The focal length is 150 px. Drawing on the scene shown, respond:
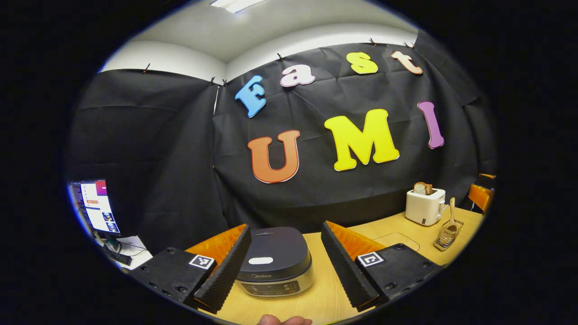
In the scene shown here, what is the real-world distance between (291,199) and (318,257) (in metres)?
0.354

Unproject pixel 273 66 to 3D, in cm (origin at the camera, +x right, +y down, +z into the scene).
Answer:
(-11.1, -83.8, 83.8)

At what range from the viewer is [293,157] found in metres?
0.722

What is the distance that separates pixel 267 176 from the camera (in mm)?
746

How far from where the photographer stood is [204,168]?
0.793 metres

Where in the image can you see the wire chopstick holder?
[447,237]

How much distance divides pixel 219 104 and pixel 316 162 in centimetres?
93.5

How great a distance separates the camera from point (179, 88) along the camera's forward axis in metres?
0.677

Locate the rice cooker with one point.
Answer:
[275, 262]

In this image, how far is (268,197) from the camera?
28.45 inches

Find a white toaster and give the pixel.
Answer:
[424, 206]

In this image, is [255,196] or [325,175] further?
[255,196]

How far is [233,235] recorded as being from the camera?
0.118 meters

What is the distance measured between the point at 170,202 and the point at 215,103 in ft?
3.029

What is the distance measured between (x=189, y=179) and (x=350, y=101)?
1021 millimetres

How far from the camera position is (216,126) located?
2.968ft

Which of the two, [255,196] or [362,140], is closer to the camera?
[362,140]

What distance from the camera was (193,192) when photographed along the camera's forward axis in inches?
27.20

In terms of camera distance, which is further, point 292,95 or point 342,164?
point 292,95

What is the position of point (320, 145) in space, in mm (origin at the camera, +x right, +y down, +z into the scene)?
(160, -106, 682)
